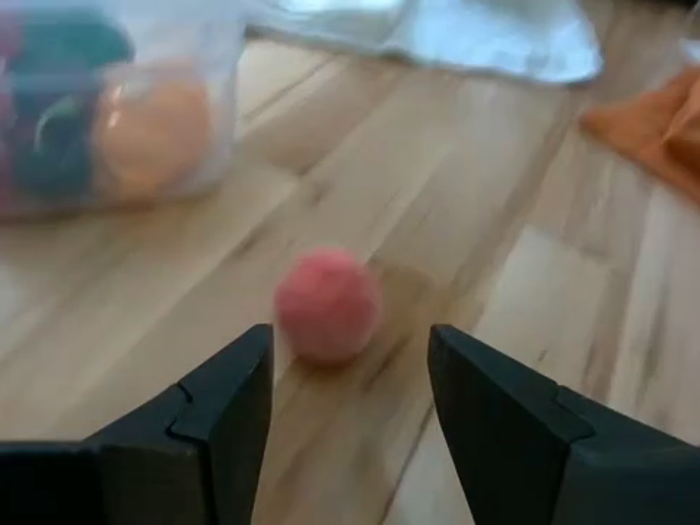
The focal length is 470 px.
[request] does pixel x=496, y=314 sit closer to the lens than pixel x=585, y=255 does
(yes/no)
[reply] Yes.
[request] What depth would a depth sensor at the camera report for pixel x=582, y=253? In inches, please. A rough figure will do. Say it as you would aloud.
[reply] Seven inches.
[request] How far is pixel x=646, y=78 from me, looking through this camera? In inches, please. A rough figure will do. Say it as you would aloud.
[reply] Twelve inches.
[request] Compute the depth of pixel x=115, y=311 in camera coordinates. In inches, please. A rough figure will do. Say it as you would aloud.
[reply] Six inches.
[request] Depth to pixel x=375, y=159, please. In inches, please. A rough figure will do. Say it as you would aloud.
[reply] Eight inches.
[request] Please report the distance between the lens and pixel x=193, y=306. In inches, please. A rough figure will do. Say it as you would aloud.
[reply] Six inches.
